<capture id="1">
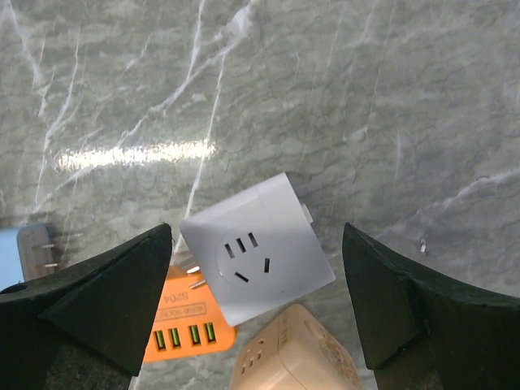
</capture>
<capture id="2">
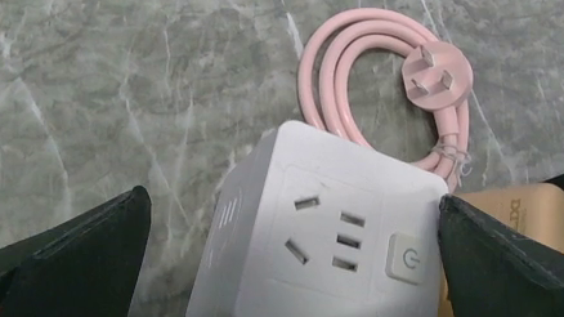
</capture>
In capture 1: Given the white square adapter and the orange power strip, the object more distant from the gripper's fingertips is the orange power strip.
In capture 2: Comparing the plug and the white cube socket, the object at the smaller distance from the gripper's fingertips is the white cube socket.
